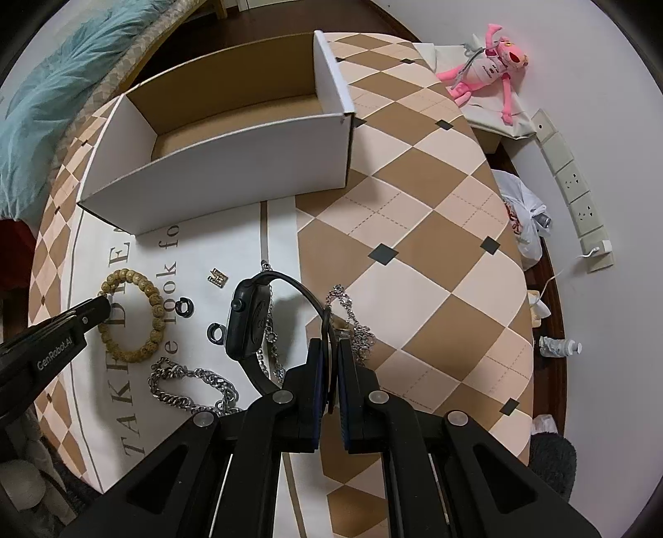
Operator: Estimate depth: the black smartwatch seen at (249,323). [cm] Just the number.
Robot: 11.0
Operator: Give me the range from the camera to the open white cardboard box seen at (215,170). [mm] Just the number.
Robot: 127
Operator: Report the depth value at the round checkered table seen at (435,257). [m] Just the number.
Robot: 0.161
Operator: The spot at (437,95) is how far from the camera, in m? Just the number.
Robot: 0.206
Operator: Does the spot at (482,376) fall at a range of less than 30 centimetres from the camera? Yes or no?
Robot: Yes
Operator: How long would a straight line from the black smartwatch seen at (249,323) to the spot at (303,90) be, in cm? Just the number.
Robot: 20.9
